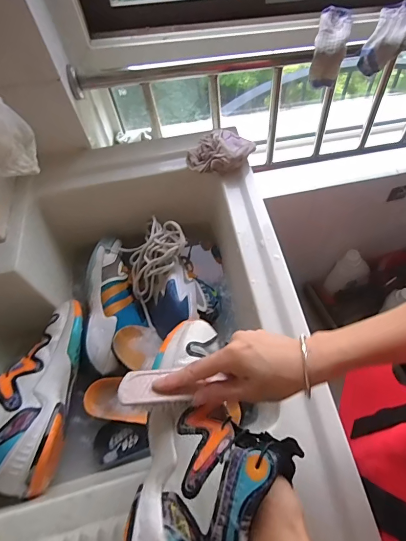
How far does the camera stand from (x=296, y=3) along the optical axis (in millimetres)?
691

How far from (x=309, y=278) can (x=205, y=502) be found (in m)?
1.298

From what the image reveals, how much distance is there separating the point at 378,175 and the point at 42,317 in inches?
37.50

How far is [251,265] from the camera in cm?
55.1

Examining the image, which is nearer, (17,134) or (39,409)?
(17,134)

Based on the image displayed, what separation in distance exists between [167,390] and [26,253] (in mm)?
376

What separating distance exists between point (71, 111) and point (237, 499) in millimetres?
645

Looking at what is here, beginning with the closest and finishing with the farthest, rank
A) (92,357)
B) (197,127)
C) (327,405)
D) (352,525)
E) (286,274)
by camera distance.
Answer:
(352,525)
(327,405)
(286,274)
(92,357)
(197,127)

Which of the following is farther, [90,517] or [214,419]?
[90,517]

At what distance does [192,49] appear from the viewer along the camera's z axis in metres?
0.674

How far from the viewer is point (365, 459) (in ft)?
1.717

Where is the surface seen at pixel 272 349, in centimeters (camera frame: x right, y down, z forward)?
(6.9, 7.1, 34.7)

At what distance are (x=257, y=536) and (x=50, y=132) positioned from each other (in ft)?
2.169

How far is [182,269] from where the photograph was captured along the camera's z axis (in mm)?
675

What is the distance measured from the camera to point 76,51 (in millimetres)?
635

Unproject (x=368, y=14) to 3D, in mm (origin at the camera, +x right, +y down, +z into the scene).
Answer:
(383, -596, 691)

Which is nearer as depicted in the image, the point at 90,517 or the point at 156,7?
the point at 90,517

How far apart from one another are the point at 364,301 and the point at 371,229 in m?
0.309

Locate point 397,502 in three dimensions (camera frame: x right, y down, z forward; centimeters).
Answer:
(21.5, 24.6, 40.8)

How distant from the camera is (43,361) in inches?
22.61

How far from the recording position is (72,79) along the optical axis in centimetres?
62.6

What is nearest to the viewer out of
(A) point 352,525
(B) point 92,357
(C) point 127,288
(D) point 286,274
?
(A) point 352,525

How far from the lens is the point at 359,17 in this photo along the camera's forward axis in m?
0.682
